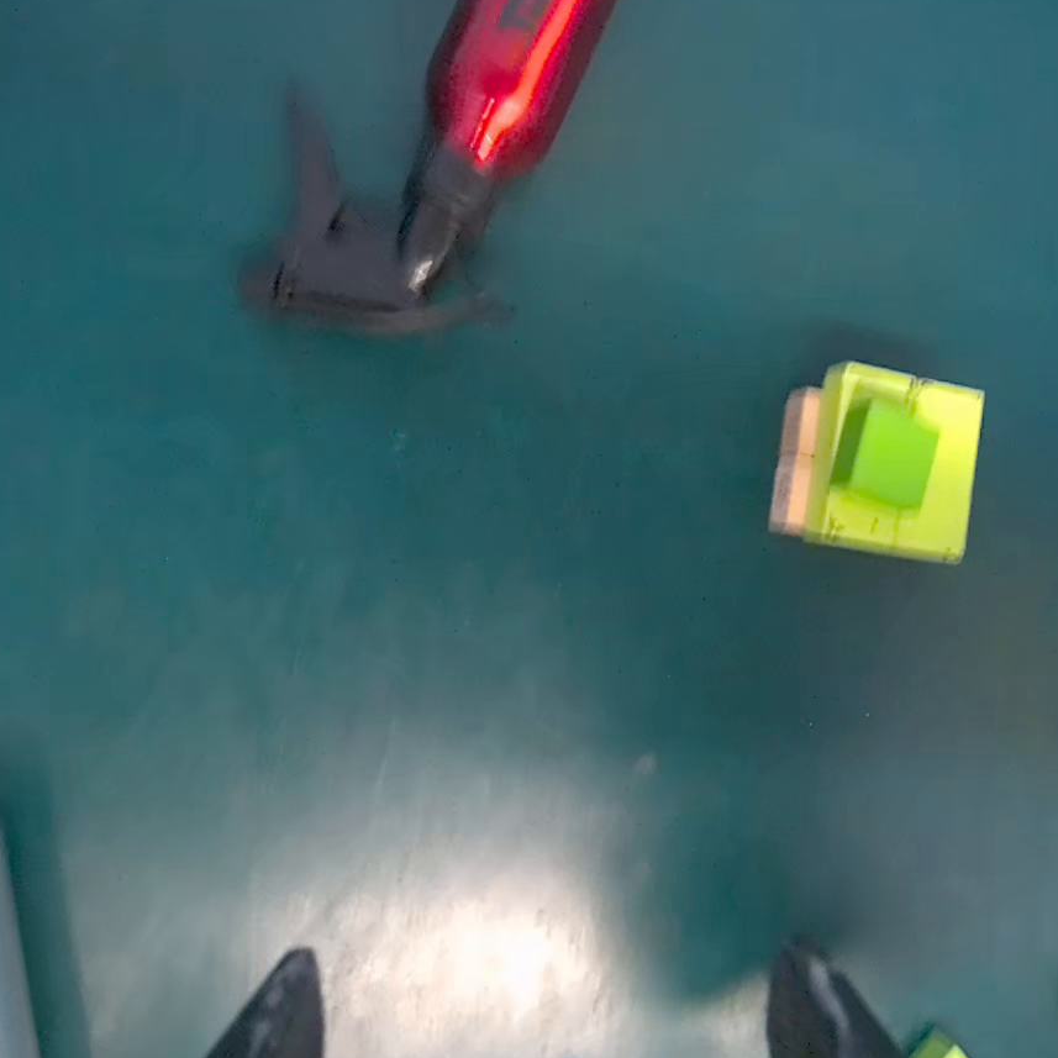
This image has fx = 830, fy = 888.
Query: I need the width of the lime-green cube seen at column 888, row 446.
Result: Around 3.6 centimeters.
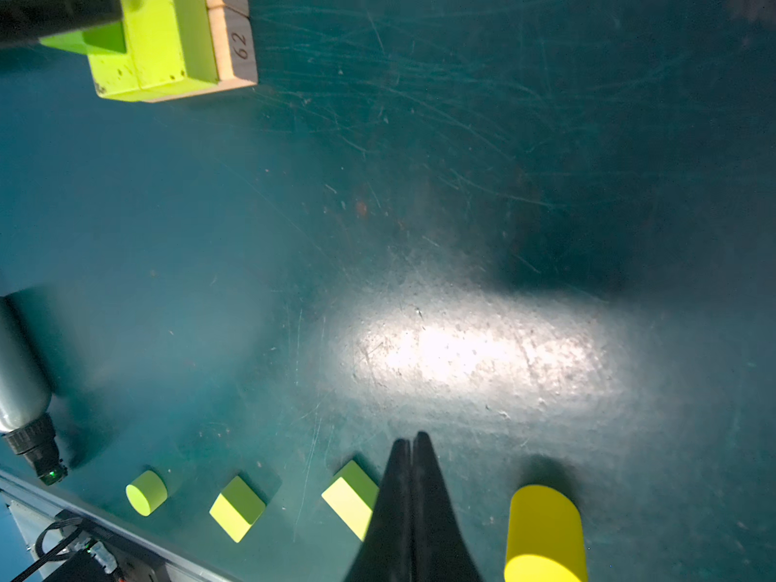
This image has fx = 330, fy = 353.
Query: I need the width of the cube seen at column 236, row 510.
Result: Around 3.0 centimeters.
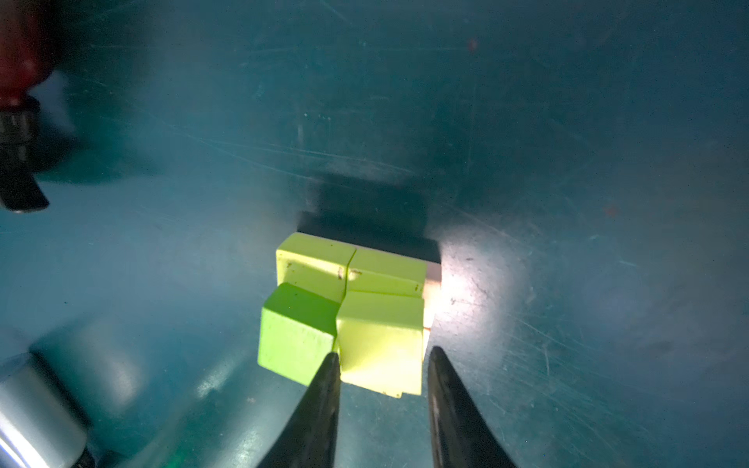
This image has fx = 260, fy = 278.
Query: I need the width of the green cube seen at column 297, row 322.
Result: Around 2.9 centimeters.
